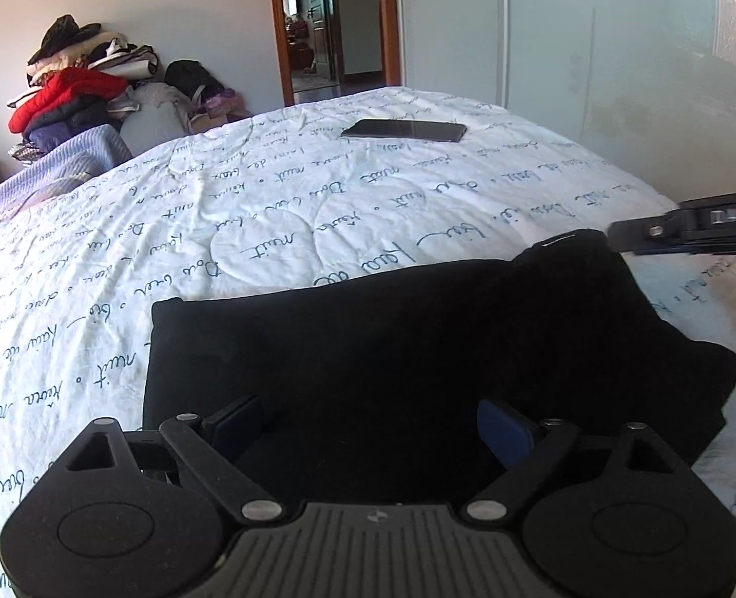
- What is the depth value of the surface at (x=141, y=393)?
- 19.4cm
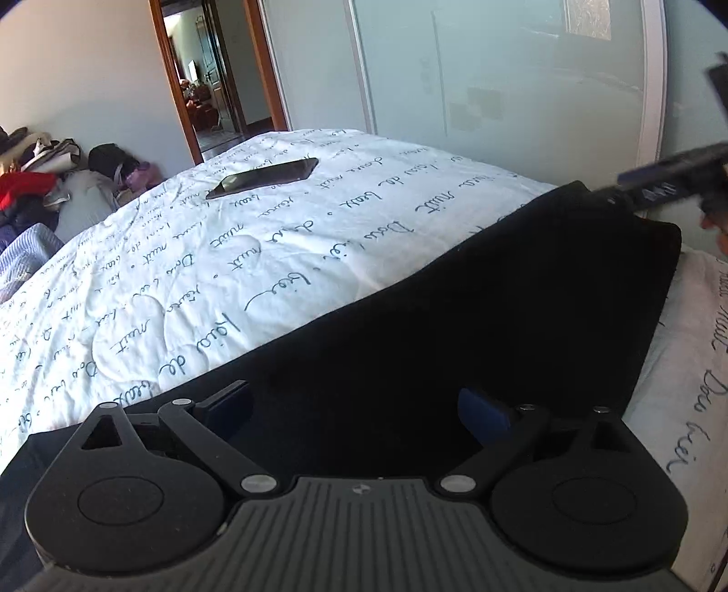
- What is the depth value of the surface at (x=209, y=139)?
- 346.4cm
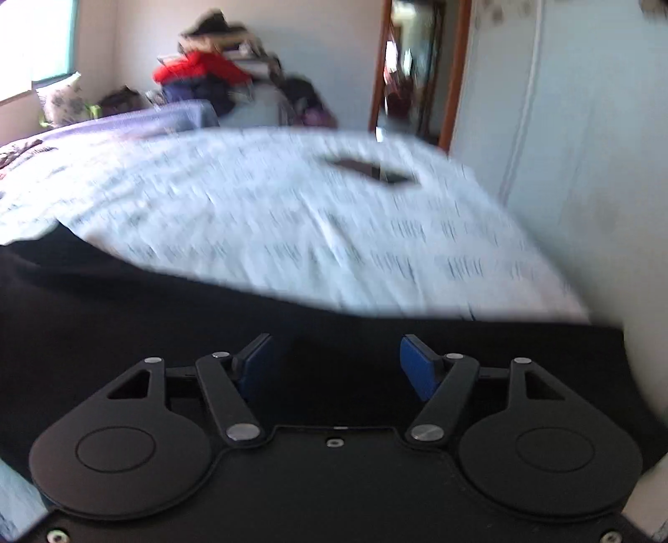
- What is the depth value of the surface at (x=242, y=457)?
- 4.8cm
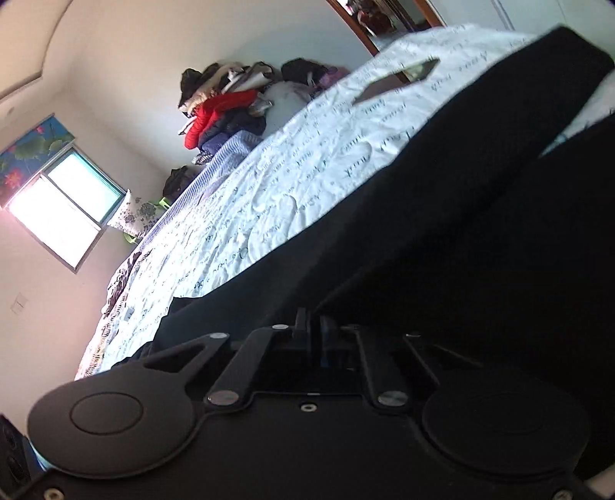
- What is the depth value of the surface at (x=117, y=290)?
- 128.0cm
